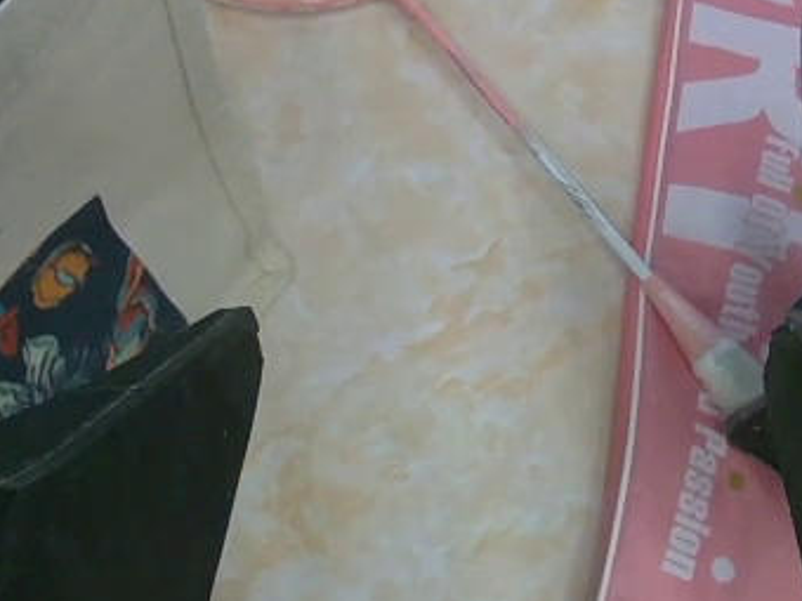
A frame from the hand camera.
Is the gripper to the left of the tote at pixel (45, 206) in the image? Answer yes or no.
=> No
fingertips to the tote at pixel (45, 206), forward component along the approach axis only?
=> The tote at pixel (45, 206) is 3.2 in ahead.
